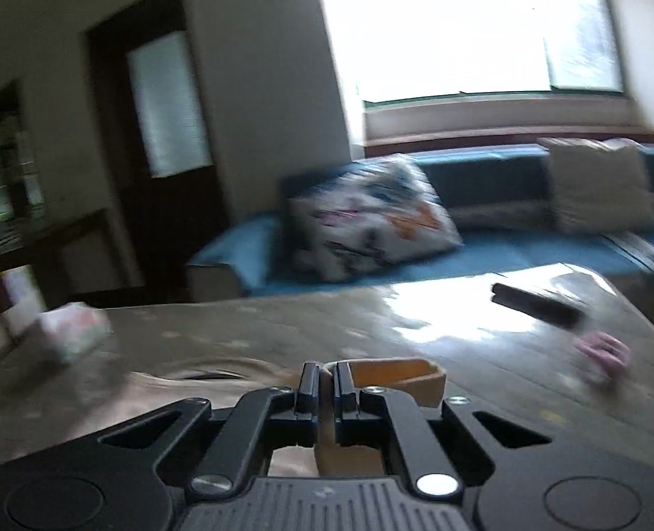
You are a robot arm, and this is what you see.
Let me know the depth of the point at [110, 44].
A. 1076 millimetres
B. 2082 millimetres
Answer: B.
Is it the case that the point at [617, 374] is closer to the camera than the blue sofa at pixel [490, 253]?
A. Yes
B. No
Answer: A.
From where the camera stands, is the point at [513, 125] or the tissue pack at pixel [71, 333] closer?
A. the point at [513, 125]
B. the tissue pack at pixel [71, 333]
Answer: B.
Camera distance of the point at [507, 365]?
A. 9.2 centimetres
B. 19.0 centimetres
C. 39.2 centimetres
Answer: C.
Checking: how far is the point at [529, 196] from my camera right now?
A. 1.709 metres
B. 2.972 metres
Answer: A.
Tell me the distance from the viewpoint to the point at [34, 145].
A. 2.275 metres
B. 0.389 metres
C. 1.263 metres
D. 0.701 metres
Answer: A.
